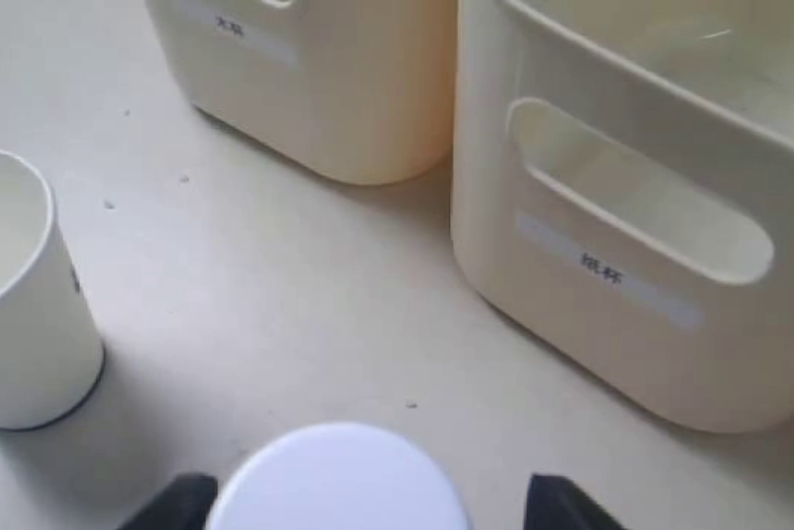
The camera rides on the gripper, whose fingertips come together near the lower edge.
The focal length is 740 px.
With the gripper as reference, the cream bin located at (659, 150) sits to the right.
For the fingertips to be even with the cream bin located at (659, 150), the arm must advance 84 millimeters.
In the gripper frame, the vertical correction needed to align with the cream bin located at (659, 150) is 49 millimeters up.
